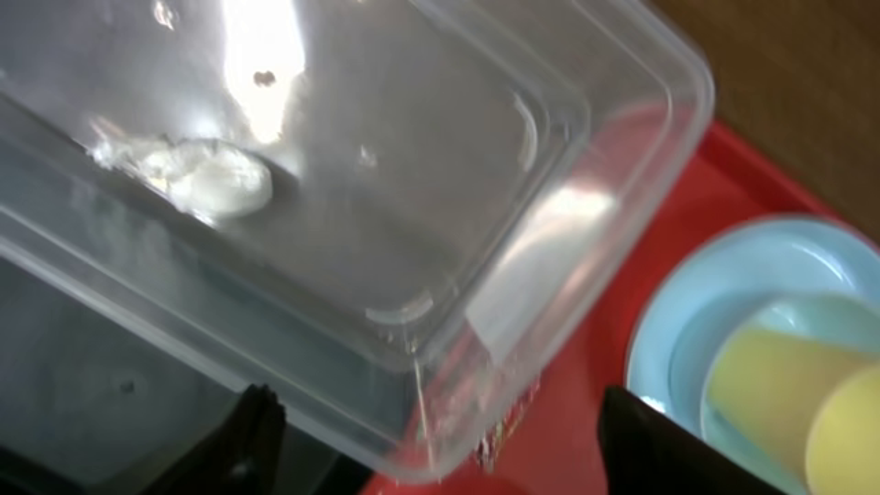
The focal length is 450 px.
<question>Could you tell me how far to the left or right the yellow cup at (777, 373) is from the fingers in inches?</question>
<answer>Right 7 inches</answer>
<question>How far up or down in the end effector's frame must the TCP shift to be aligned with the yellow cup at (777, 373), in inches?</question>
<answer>Down 3 inches</answer>
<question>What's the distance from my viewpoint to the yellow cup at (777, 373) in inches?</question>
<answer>9 inches</answer>
